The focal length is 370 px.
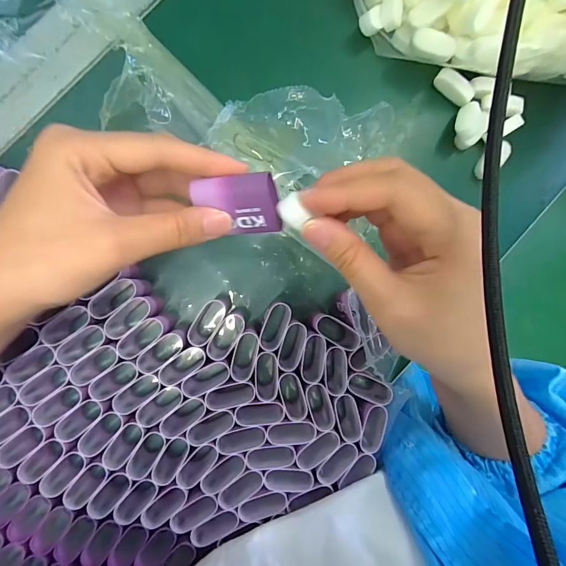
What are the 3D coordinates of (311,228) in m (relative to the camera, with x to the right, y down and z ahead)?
(0.014, -0.026, 0.177)

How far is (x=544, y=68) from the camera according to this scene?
285 millimetres

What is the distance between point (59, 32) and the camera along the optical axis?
0.916 feet

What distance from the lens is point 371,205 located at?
0.16 meters

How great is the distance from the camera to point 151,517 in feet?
0.84

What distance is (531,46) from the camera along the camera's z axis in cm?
26.9

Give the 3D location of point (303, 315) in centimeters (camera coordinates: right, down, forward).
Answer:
(1.6, 2.7, 30.0)

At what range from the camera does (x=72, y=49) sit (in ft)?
0.93

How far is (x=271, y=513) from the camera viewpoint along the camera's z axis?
0.26 meters

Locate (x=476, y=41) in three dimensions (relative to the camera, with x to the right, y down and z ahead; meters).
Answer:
(0.142, -0.177, 0.269)

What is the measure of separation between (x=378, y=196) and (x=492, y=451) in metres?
0.22

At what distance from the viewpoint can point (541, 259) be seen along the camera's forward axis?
4.068ft

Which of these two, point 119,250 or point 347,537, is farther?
point 347,537

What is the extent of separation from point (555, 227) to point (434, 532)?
1.31 meters

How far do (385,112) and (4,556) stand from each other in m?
0.43

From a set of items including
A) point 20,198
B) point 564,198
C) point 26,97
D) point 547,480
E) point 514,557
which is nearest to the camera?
point 20,198

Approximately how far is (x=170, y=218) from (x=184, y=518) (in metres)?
0.21

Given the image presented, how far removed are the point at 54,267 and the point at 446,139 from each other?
307 mm

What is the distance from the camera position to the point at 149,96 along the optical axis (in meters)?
0.24

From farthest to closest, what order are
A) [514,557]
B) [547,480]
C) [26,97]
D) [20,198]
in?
[26,97] → [547,480] → [514,557] → [20,198]

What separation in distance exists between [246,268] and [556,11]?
0.30 meters

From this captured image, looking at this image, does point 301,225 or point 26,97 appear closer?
point 301,225

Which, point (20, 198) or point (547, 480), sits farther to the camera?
point (547, 480)
